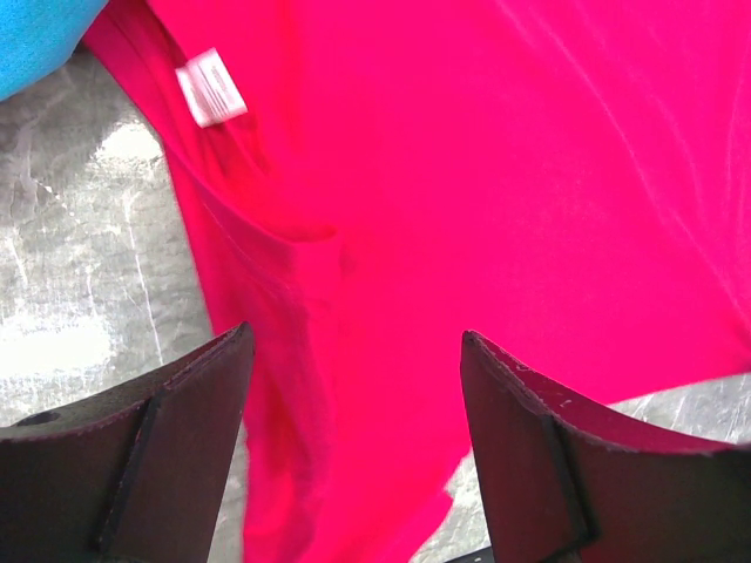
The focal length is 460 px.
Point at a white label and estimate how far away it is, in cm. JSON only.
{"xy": [212, 94], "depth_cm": 21.2}
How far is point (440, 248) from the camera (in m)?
0.287
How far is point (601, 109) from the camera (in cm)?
31.7
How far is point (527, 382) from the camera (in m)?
0.098
